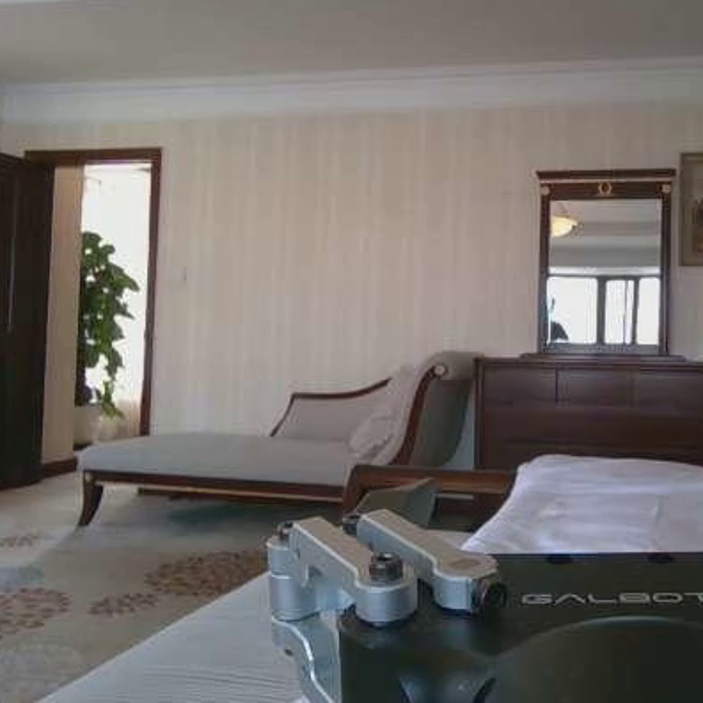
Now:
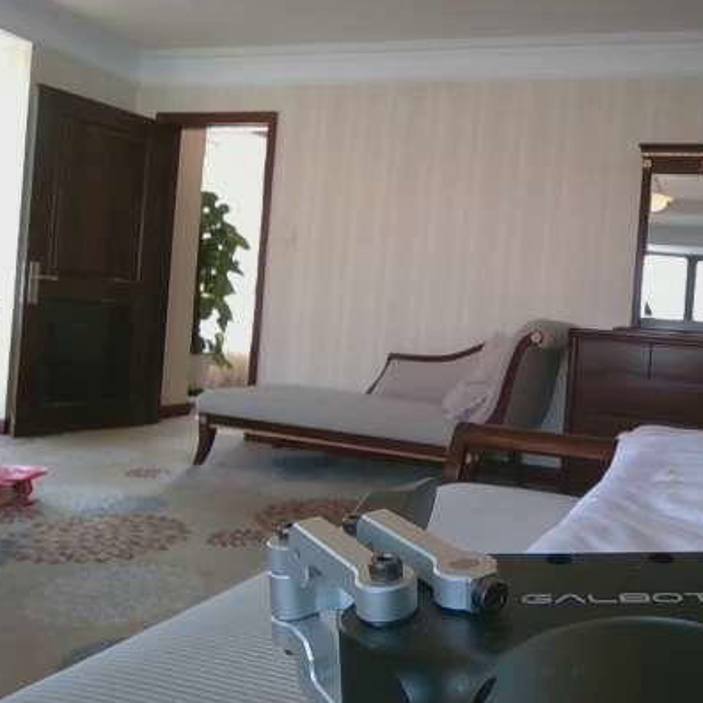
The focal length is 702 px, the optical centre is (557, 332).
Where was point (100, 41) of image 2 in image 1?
out of view
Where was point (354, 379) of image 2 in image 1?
[255, 422]
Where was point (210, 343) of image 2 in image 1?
[98, 392]
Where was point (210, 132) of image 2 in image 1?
[88, 170]
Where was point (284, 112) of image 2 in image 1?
[169, 147]
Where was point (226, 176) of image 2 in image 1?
[106, 216]
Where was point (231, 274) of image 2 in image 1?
[119, 317]
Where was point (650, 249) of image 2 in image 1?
[554, 273]
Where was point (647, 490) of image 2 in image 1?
[531, 527]
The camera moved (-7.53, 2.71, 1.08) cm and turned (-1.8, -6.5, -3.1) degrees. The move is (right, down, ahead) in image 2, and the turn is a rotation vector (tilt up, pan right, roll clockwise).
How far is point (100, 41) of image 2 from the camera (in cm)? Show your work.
Same point in image 1: out of view, so can't triangulate
Depth: about 429.1 cm
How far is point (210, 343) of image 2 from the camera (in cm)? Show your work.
Same point in image 1: (98, 392)
Lens distortion: small
With the camera's turn undone = (98, 392) rotated by (1.8, 6.5, 3.1) degrees = (203, 346)
Shift in x = 203 - 210 = -7 px, too small to triangulate
Depth: about 495.4 cm
